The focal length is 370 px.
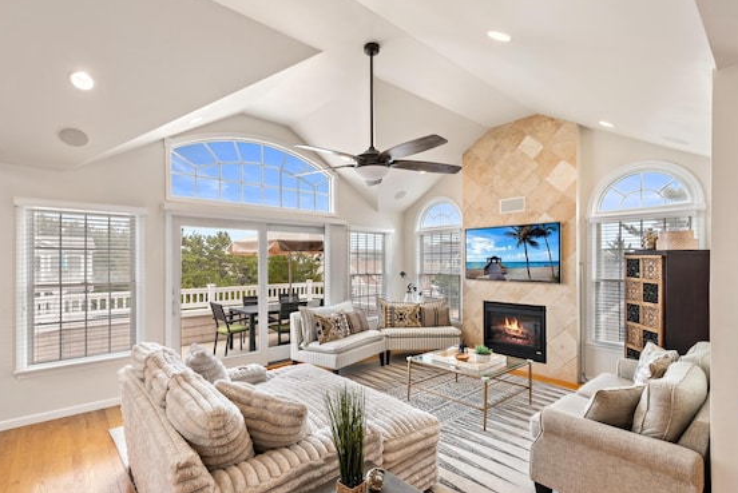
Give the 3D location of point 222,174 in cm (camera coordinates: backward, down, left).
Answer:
(-476, -93, 192)

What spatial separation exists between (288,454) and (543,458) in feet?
5.29

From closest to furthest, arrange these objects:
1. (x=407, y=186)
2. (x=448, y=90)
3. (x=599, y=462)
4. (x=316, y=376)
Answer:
1. (x=599, y=462)
2. (x=316, y=376)
3. (x=448, y=90)
4. (x=407, y=186)

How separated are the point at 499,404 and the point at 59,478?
373 centimetres

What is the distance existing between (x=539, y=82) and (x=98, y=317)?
15.8ft

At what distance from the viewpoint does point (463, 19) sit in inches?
89.4

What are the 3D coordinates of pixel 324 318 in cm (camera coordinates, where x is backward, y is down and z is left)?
(-489, 97, 61)

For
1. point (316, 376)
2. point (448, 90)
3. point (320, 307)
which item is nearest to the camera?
point (316, 376)

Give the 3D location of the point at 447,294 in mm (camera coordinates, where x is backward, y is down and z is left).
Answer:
(-6418, 837, -1328)

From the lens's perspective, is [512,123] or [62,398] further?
[512,123]

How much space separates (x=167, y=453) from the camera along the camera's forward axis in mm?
1502

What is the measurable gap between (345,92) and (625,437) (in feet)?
13.1

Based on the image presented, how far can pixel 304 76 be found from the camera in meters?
4.00

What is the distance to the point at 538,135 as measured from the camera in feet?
16.7

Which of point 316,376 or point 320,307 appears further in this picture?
point 320,307

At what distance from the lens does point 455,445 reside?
3.03 metres

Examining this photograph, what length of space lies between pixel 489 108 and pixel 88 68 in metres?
4.27

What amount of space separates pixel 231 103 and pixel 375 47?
1533mm

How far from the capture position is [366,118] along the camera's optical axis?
4608 mm

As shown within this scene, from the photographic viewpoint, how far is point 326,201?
5.92 metres

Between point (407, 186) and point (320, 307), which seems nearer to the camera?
point (320, 307)

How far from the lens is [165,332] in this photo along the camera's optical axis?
415 centimetres

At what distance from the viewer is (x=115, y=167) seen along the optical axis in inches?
152
